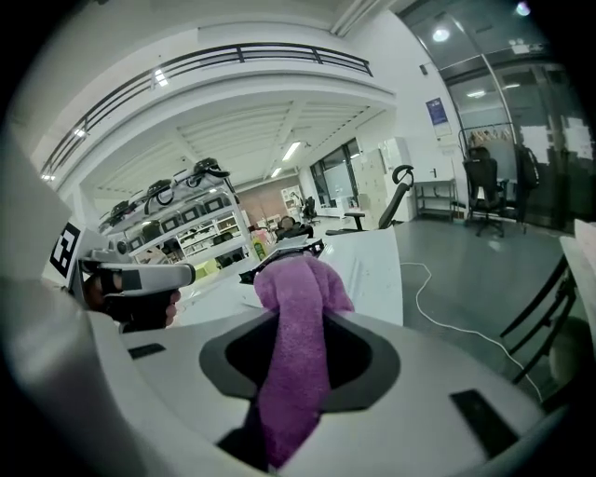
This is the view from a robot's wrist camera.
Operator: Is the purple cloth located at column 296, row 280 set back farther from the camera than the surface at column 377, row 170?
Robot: no
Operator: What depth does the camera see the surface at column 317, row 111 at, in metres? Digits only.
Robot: 2.249
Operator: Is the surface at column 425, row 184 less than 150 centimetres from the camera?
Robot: no
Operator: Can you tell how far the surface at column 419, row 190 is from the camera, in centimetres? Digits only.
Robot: 223.4
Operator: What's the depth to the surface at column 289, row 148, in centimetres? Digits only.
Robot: 312.0
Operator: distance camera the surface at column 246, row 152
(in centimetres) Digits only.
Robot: 318.4
